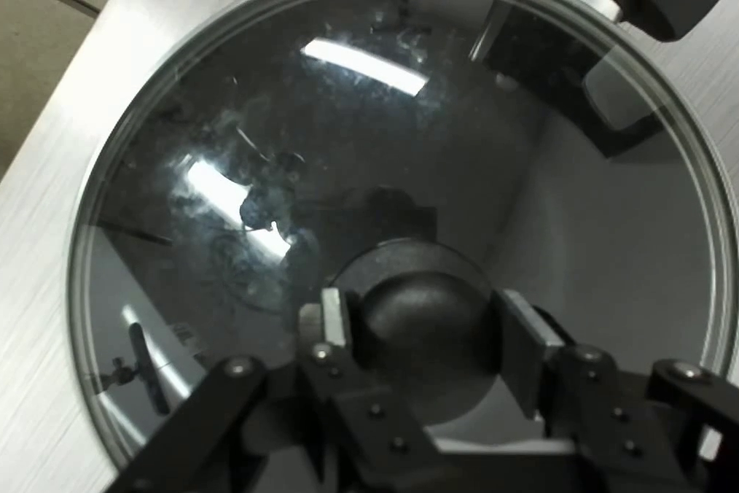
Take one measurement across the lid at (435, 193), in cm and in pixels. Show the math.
Physical size ≈ 24.9 cm
Endpoints: (73, 250), (710, 151)
Apparent size = √((710 - 73)² + (250 - 151)²) = 645 px
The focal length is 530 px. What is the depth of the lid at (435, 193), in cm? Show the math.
Depth = focal length · physical size / apparent size = 530 · 24.9 / 645 = 20.5 cm
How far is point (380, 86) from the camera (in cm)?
20.3
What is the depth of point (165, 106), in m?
0.204
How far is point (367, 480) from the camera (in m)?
0.085
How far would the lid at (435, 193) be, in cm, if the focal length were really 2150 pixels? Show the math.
Depth = focal length · physical size / apparent size = 2150 · 24.9 / 645 = 83.0 cm
